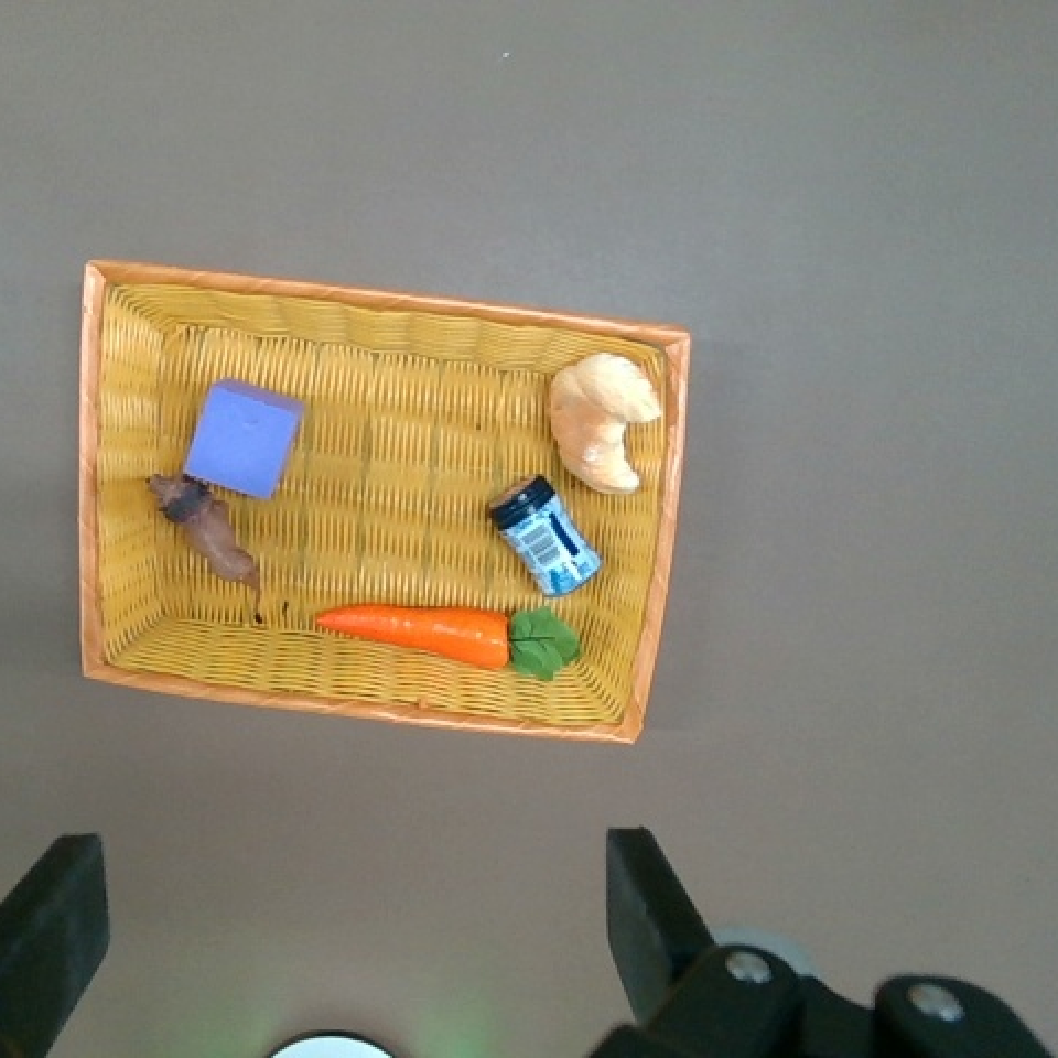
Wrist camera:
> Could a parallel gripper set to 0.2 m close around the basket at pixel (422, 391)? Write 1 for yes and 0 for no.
0
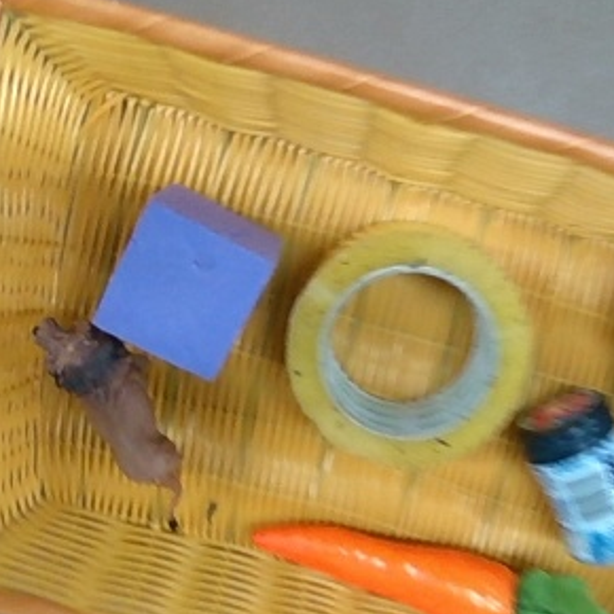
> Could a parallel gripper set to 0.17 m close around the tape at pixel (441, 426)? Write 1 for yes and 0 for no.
1
